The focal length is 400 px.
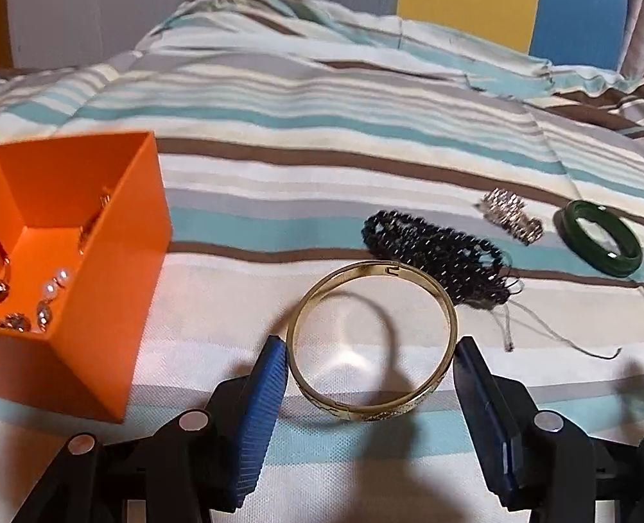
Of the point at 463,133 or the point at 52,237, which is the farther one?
the point at 463,133

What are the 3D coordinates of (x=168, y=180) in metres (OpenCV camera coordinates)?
(-0.089, -0.046, 0.214)

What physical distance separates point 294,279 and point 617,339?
0.569 feet

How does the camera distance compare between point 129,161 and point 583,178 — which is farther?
point 583,178

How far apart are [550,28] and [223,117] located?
987mm

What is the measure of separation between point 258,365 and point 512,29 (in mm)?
1039

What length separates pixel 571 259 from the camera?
0.21 meters

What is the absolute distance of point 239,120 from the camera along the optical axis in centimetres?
26.9

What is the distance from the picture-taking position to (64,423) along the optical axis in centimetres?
11.5

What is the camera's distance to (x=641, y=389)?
14.4 cm

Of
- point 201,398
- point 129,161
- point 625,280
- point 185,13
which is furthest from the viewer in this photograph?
point 185,13

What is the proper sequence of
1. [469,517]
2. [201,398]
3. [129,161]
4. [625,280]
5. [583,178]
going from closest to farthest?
[469,517] < [201,398] < [129,161] < [625,280] < [583,178]

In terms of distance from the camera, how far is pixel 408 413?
0.434 ft

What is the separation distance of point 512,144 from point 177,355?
311mm

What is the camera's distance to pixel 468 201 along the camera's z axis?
0.24 m

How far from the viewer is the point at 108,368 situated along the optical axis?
11.1 centimetres

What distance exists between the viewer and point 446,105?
33.8 cm

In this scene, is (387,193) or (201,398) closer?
(201,398)

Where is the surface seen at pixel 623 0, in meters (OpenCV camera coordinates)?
(0.888, -0.800, 0.739)

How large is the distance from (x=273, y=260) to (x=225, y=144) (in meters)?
0.11

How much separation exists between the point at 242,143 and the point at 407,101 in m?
0.17

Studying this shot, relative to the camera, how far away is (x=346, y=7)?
752 mm

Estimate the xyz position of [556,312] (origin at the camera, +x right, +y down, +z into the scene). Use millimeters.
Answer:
(119, 27, 177)
